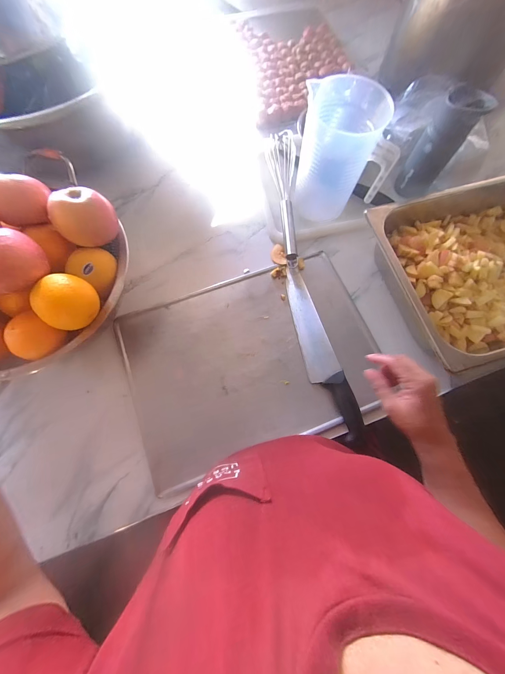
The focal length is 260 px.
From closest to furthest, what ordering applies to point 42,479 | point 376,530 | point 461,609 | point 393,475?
1. point 461,609
2. point 376,530
3. point 393,475
4. point 42,479

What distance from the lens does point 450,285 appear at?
461 mm

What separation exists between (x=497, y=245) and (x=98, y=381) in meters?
0.84

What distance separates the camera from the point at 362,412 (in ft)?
1.50

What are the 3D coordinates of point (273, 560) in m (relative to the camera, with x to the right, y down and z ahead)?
(0.015, 0.156, 0.182)

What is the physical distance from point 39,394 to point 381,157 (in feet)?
2.37

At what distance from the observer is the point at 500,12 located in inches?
19.62

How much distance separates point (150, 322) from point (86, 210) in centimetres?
20.5

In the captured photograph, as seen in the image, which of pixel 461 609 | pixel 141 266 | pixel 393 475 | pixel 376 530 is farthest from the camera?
pixel 141 266

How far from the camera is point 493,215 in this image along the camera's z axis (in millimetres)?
554

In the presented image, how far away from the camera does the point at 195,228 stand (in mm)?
576

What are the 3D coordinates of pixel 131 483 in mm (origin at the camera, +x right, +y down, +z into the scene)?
(-199, 239, 427)

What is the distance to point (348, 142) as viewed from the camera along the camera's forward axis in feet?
1.55

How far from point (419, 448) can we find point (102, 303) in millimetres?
493

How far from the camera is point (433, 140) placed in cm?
49.4

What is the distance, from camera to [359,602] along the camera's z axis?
0.16 m

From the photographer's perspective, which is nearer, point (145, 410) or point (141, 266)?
point (145, 410)

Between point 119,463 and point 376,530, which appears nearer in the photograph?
point 376,530

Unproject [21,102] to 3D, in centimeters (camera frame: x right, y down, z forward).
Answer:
(-46.7, -47.4, 52.6)

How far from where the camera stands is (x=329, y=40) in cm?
74.7

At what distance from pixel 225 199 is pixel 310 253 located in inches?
9.05

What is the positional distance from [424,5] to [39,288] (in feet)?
2.96

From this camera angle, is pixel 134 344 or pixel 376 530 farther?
pixel 134 344
